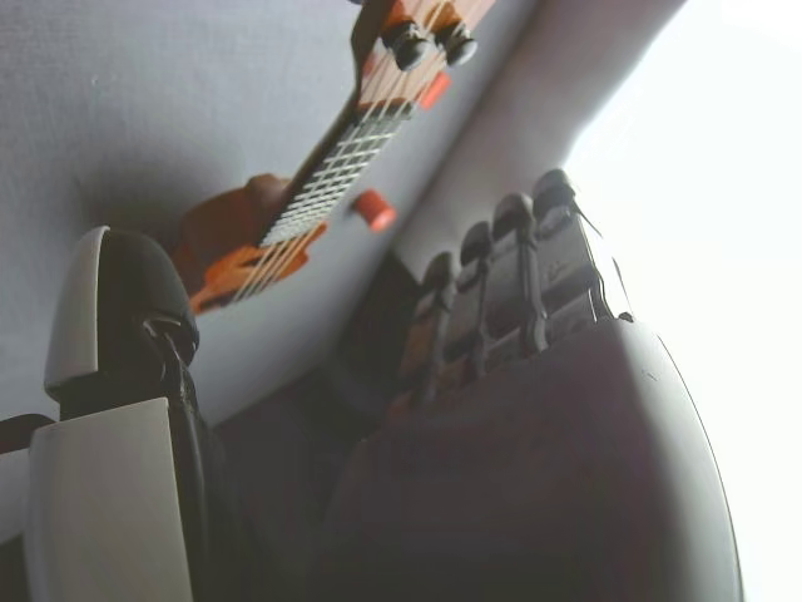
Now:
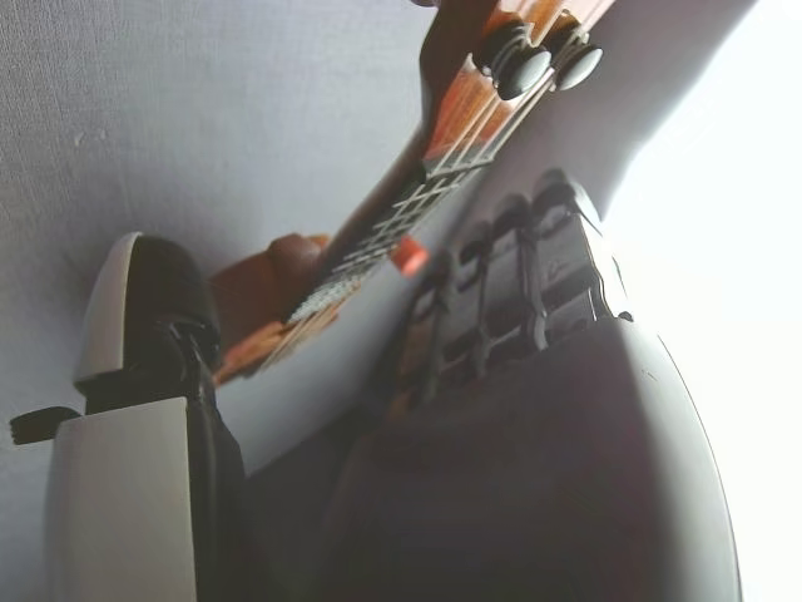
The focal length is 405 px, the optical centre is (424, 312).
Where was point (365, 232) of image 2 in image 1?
[317, 166]
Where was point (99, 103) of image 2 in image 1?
[113, 50]
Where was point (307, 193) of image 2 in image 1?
[285, 145]
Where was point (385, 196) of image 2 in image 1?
[333, 138]
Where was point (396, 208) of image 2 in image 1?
[339, 147]
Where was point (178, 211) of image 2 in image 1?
[172, 149]
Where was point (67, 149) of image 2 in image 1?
[84, 87]
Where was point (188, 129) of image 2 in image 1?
[184, 78]
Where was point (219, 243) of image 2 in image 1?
[206, 183]
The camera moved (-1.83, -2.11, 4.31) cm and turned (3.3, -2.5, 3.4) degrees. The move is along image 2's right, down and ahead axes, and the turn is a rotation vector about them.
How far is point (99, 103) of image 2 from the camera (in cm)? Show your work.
In image 1: (113, 50)
Lens distortion: small
Without the rotation = (113, 50) rotated by (-3.3, 2.5, -3.4) degrees = (136, 106)
Shift in x = 136 − 99 = 37 px
Pixels from centre = 136 − 424 = -288 px
Depth = (focal length × move right − pixels from centre × move ahead) / shift = (405 × (-1.83) − (-288) × 4.31) / 37 = (-741.15 − (-1241.28)) / 37 = 500.13 / 37 = 13.5 cm
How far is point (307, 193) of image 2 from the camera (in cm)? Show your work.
In image 1: (285, 145)
Lens distortion: small
Without the rotation = (285, 145) rotated by (-3.3, 2.5, -3.4) degrees = (299, 181)
Shift in y = 181 − 193 = -12 px
Pixels from centre = 181 − 312 = -131 px
Depth = (focal length × move down − pixels from centre × move ahead) / shift = (405 × (-2.11) − (-131) × 4.31) / (-12) = (-854.55 − (-564.61)) / (-12) = -289.94 / (-12) = 24.2 cm
